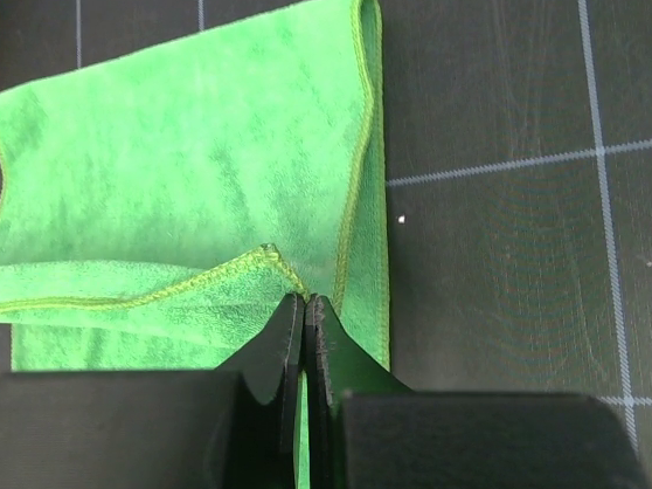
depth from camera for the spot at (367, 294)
I'd say 23.1 cm.
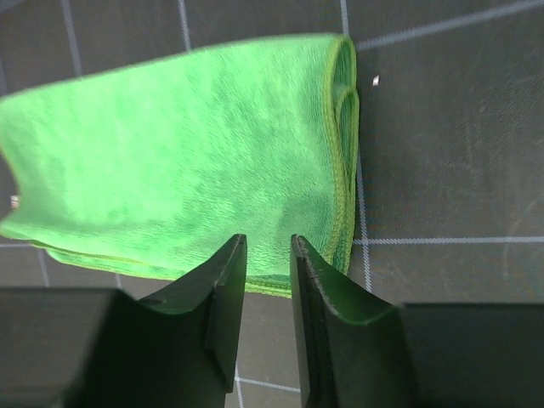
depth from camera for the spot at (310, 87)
I'd say 16.6 cm.
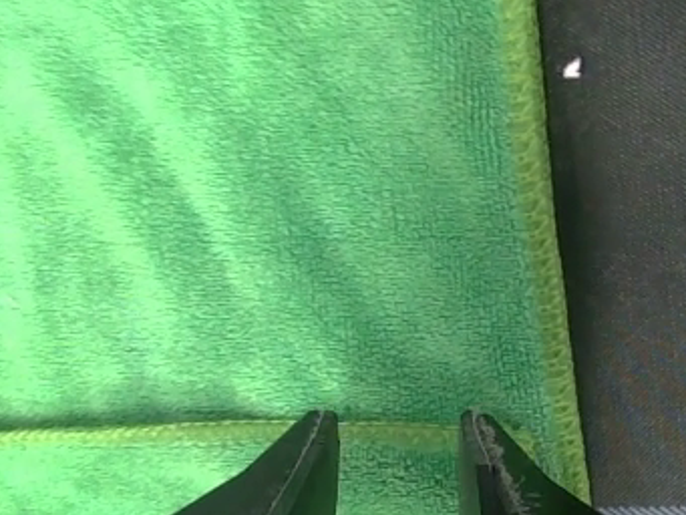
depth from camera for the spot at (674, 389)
I'd say 14.7 cm.
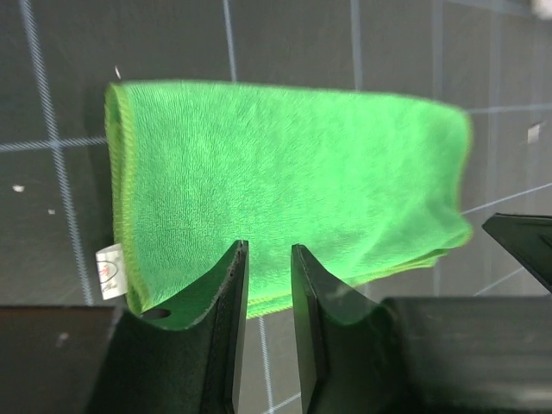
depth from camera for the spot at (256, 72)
I'd say 22.2 cm.
